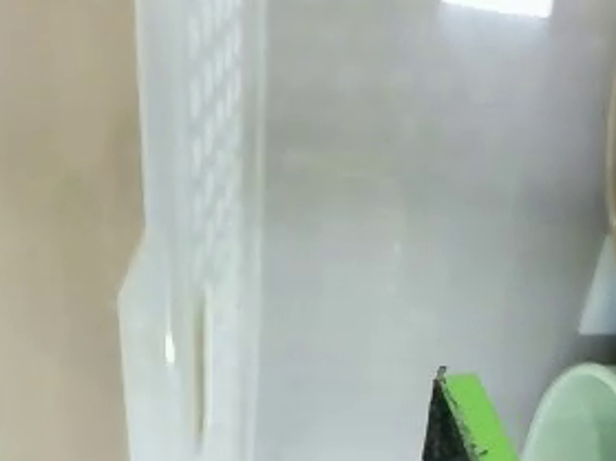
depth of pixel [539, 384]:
25 centimetres
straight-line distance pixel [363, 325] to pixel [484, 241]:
4 centimetres
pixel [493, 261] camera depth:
23 centimetres
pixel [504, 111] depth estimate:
21 centimetres
